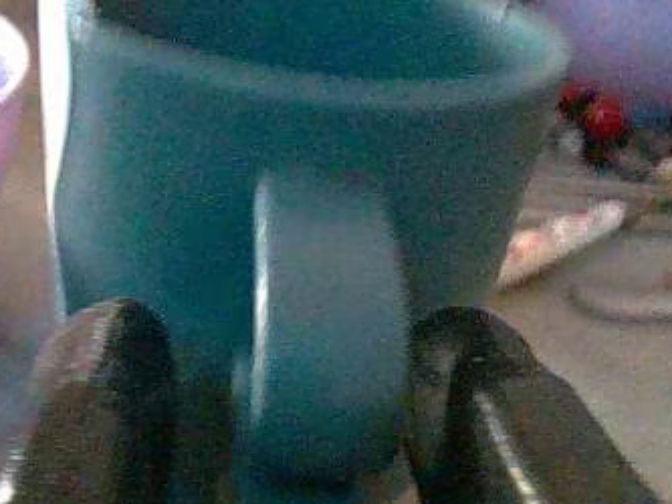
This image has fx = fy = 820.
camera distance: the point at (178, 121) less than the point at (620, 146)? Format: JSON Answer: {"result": true}
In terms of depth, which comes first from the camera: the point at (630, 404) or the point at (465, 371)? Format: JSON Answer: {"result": "point at (465, 371)"}
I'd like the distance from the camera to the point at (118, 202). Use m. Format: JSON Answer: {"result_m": 0.105}
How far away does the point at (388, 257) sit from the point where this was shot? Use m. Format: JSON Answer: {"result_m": 0.087}
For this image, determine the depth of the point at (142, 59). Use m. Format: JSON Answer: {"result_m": 0.097}
